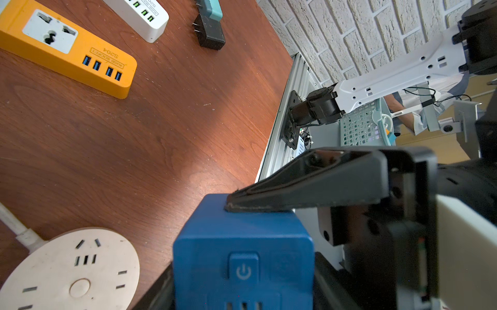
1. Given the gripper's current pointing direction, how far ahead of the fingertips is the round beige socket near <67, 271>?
3.7 cm.
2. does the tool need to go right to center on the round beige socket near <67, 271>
No.
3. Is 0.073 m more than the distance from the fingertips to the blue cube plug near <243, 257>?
Yes.
